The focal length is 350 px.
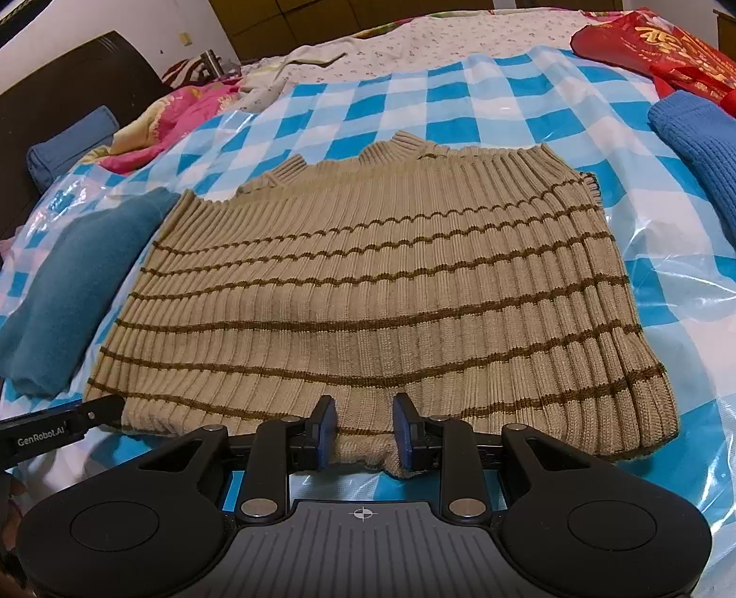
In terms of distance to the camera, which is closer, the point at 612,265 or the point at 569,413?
the point at 569,413

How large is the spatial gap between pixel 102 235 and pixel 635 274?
20.55 inches

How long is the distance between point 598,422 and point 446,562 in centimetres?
10.5

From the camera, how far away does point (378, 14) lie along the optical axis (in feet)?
5.429

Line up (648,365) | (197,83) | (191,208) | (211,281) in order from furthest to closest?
(197,83), (191,208), (211,281), (648,365)

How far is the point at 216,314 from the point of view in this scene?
0.697ft

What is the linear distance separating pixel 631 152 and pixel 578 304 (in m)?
0.189

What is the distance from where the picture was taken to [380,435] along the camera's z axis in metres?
0.145

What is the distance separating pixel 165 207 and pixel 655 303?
53.1cm

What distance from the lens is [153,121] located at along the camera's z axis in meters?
0.756

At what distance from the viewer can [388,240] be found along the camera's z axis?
0.723 ft

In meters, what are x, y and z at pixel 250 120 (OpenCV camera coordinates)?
(-0.215, -0.333, 0.573)

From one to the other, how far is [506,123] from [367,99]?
21.9cm

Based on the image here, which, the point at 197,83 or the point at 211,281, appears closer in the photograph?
the point at 211,281

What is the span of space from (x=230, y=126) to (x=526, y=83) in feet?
1.628

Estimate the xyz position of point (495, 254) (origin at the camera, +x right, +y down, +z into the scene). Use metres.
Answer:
(0.068, -0.025, 0.183)

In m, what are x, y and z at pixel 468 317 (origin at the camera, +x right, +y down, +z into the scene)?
(0.048, 0.009, 0.165)

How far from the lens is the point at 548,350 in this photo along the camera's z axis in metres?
0.141

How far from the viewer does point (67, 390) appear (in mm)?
262

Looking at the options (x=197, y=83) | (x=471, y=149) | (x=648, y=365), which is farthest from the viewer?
(x=197, y=83)

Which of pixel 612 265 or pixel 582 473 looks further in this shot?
pixel 612 265

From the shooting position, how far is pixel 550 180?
0.704ft

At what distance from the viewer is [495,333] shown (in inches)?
6.12
